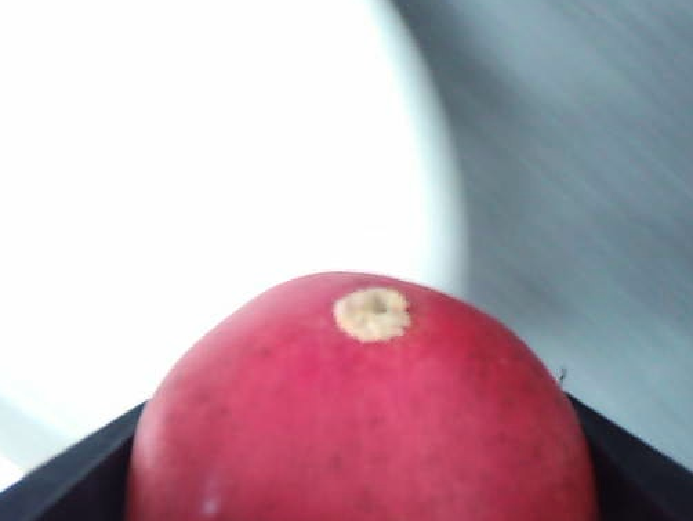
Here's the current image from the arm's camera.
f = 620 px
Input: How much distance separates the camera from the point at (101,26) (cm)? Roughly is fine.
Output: I'd say 19 centimetres.
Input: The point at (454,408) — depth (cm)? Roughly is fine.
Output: About 8 centimetres.
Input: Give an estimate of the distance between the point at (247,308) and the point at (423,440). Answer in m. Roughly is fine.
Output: Estimated: 0.03 metres.
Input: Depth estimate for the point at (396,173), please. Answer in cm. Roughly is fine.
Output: About 17 centimetres.
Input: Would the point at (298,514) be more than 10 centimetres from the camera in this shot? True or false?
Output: false
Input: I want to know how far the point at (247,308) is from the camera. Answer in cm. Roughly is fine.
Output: That's 9 centimetres.
